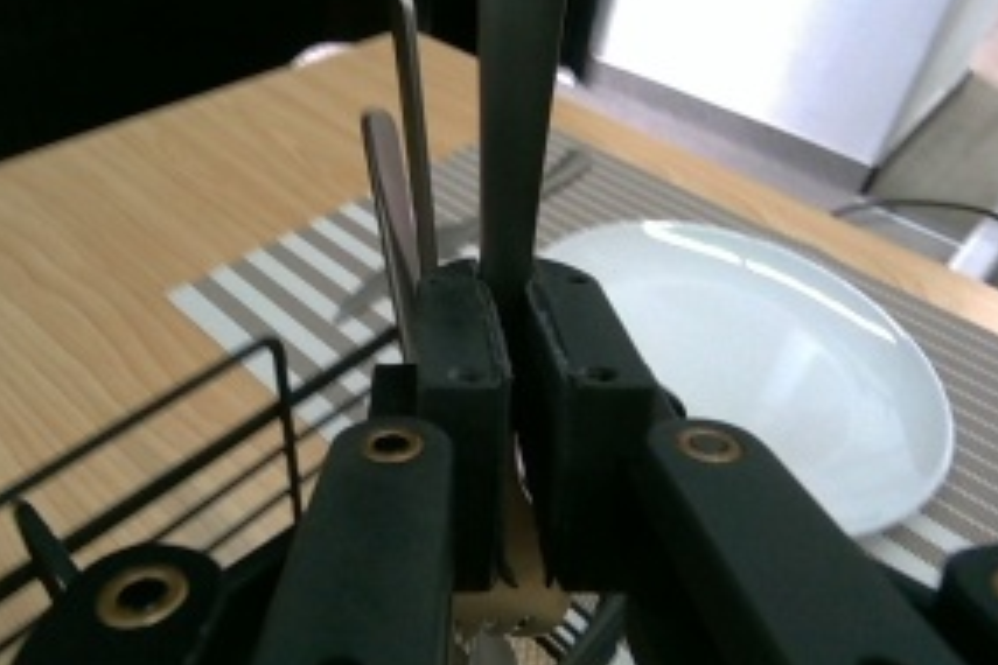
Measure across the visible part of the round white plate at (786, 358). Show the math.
Physical span: about 19.2 cm
Edges: (611, 229), (941, 478)
Apparent span = sqrt((941 - 611)^2 + (478 - 229)^2) = 413 px
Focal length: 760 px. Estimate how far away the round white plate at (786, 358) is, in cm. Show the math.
Distance = focal length * physical span / apparent span = 760 * 19.2 / 413 = 35.3 cm
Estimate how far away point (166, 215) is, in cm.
44.1
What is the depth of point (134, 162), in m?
0.481
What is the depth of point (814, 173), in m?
1.703
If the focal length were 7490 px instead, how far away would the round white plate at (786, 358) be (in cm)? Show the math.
Distance = focal length * physical span / apparent span = 7490 * 19.2 / 413 = 348.2 cm
